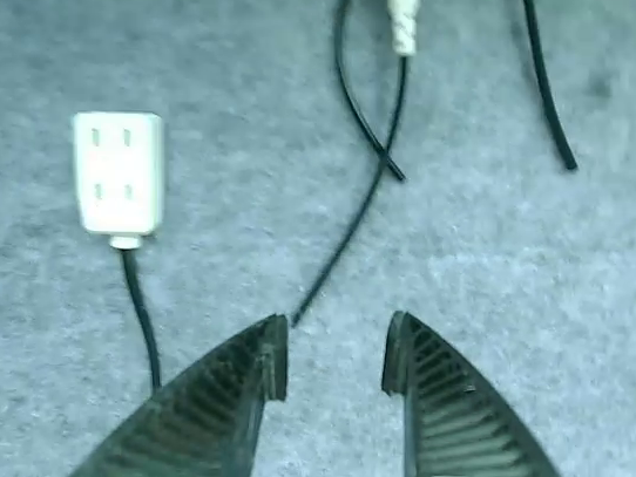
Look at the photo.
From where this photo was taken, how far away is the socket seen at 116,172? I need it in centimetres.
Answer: It's 21.0 centimetres away.
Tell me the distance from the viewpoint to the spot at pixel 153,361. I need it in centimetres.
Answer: 24.1 centimetres from the camera.
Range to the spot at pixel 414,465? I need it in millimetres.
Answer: That's 82 millimetres.
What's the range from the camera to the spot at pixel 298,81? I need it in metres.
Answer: Roughly 0.221 metres.
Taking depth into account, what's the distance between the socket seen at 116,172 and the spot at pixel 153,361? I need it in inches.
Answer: About 3.4 inches apart.
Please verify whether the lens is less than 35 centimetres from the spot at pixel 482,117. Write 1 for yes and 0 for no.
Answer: 1
